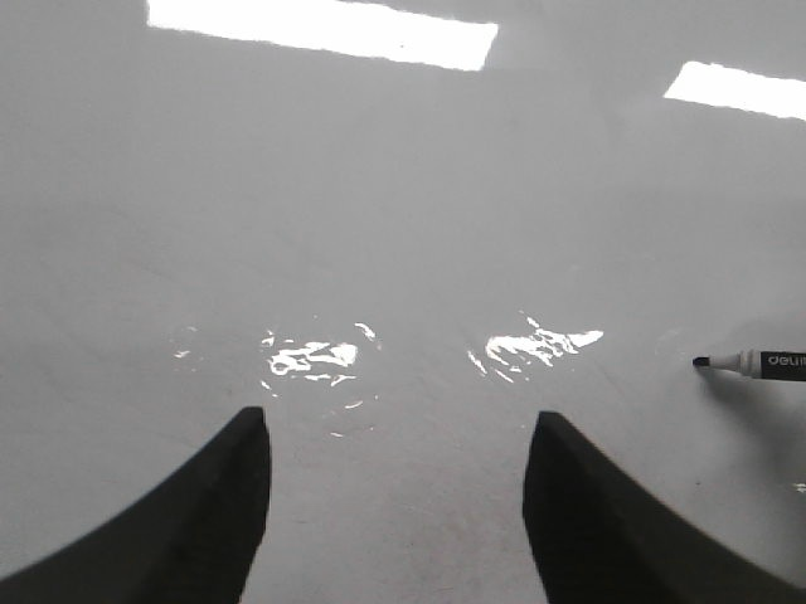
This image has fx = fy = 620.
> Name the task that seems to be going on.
Possibly reaching for a marker
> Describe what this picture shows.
Two dark, blurry gripper fingers reach over a glossy grey surface with bright light reflections, and a marker pen with a black tip is partly in view at the right.
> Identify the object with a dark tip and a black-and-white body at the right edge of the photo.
It is a marker pen, partly cut off by the edge of the photo.
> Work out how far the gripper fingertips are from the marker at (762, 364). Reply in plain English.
The marker at (762, 364) sits 26.3 centimetres from the gripper's fingertips.
